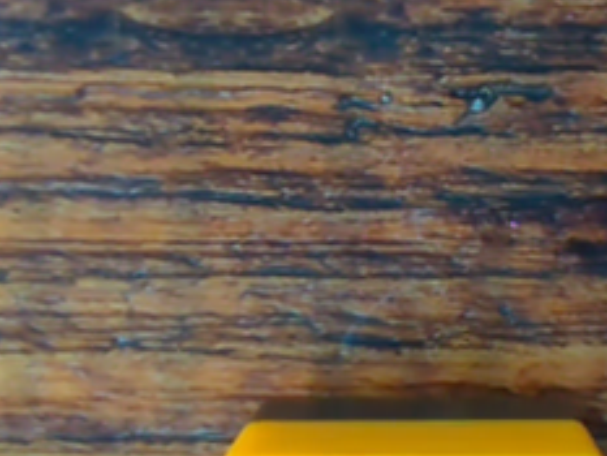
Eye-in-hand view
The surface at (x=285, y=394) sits 31 cm from the camera.
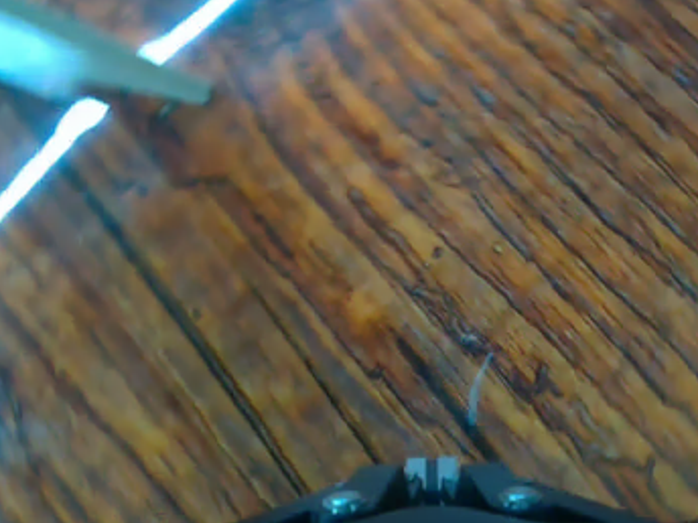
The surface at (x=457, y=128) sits 50 cm from the camera.
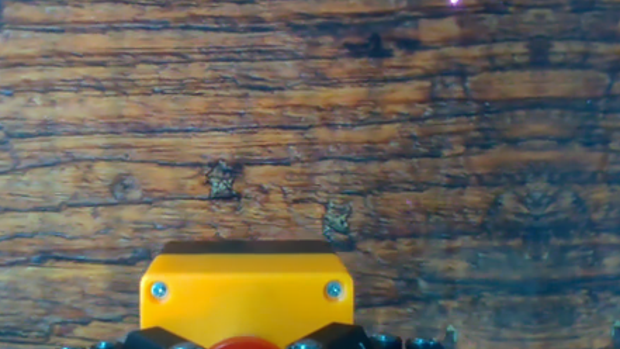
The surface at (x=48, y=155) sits 38 cm from the camera.
